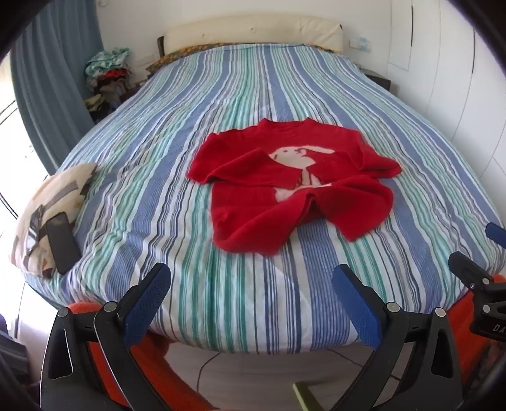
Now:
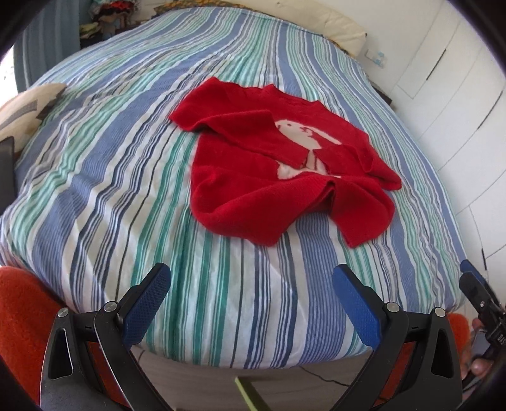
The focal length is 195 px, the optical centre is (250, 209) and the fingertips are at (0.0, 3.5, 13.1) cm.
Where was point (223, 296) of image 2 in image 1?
[242, 294]
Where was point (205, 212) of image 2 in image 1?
[222, 240]
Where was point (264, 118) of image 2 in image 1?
[258, 155]
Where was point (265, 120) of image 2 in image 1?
[260, 157]
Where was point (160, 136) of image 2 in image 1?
[184, 193]
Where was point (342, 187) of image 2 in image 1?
[328, 194]
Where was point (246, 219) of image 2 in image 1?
[250, 239]
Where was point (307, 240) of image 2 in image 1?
[307, 243]
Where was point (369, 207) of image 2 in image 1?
[363, 202]
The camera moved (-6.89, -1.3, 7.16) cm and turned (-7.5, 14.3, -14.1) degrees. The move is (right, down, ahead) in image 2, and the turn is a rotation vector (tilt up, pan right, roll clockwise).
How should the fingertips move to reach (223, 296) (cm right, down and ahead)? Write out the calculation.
Same point in image 1: (242, 294)
Lens distortion: small
With the camera's turn undone = (242, 294) rotated by (7.5, -14.3, 14.1) degrees = (176, 258)
Shift in x = 176 - 223 = -47 px
Pixels from centre = 176 - 250 = -74 px
Depth = (focal length · move right - pixels from centre · move ahead) / shift = (195 · (-6.89) - (-74) · 7.16) / (-47) = (-1343.55 - (-529.84)) / (-47) = -813.71 / (-47) = 17.3 cm
Right of the camera ≈ -2.6 cm
Down from the camera ≈ 8.3 cm
Offset = (right, down, depth) - fingertips = (-2.6, 8.3, 17.3) - (0.0, 3.5, 13.1) = (-2.6, 4.8, 4.2) cm
Would closing now pinch that exact spot? no
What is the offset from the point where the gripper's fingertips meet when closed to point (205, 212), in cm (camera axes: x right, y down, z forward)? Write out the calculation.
Same point in image 1: (222, 240)
Lens distortion: small
With the camera's turn undone = (222, 240) rotated by (7.5, -14.3, 14.1) degrees = (166, 201)
Shift in x = 166 - 205 = -39 px
Pixels from centre = 166 - 250 = -84 px
Depth = (focal length · move right - pixels from centre · move ahead) / shift = (195 · (-6.89) - (-84) · 7.16) / (-39) = (-1343.55 - (-601.44)) / (-39) = -742.11 / (-39) = 19.0 cm
Right of the camera = (x - centre x) · depth / focal length = (205 - 250) · 19.0 / 195 = -4.4 cm
Down from the camera = (y - centre y) · depth / focal length = (212 - 209) · 19.0 / 195 = 0.3 cm
Offset = (right, down, depth) - fingertips = (-4.4, 0.3, 19.0) - (0.0, 3.5, 13.1) = (-4.4, -3.2, 5.9) cm
Would closing now pinch that exact spot? no
